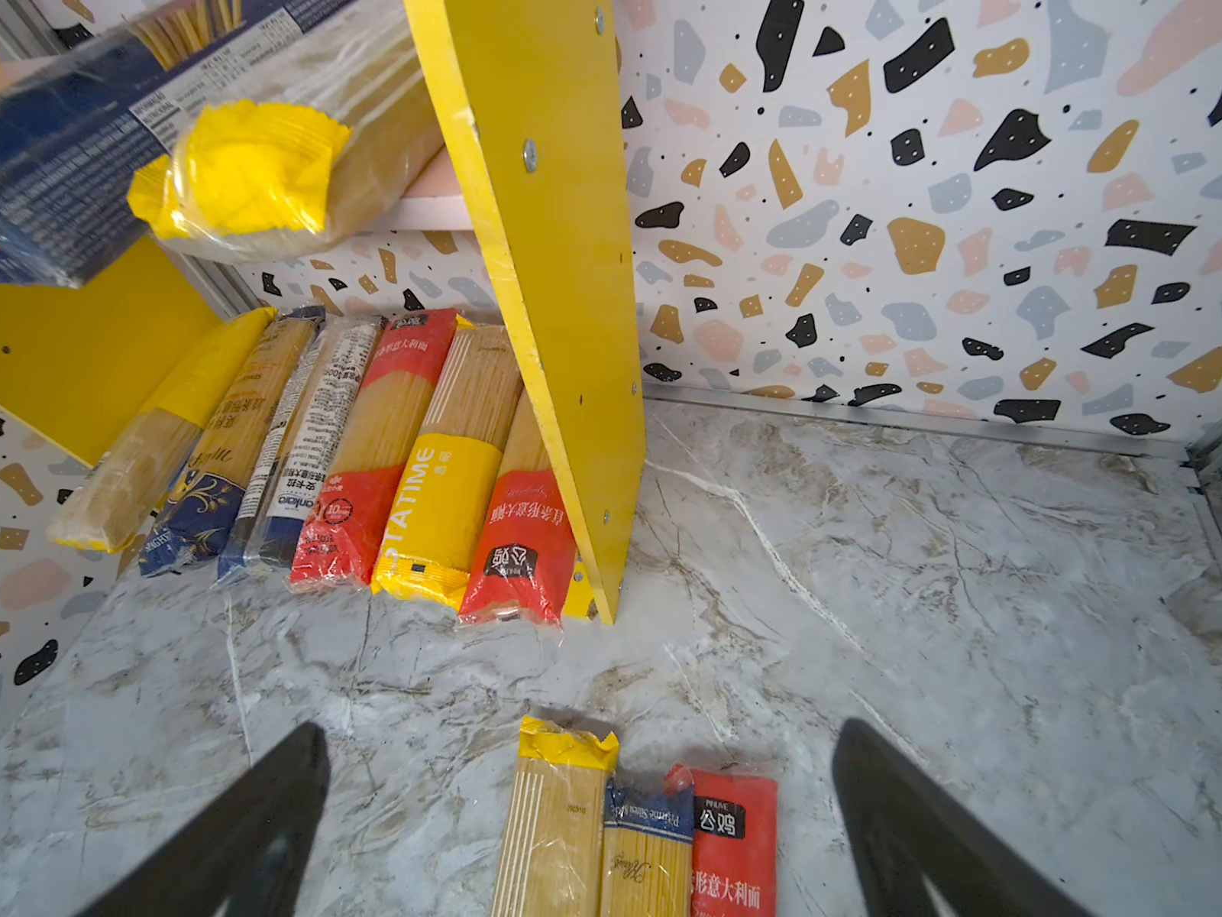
> Where the red-wrapped spaghetti pack at 341,536 is the reference, is the yellow-ended pasta pack at 565,762 right or left of it in the photo? Format: JSON
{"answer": "right"}
> Quick one: the red-wrapped spaghetti pack at 341,536 narrower than 5 inches? Format: JSON
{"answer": true}
> Direction check: does moving the red-wrapped spaghetti pack at 341,536 to the red pack at 733,857 mean going left or right in the image? Format: JSON
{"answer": "right"}
> In the image, should the yellow-ended pasta pack at 565,762 move up or down to reach the red-wrapped spaghetti pack at 341,536? Format: JSON
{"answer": "up"}
> What vertical direction in the picture is the red pack at 733,857 from the red-wrapped spaghetti pack at 341,536, up or down? Format: JSON
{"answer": "down"}
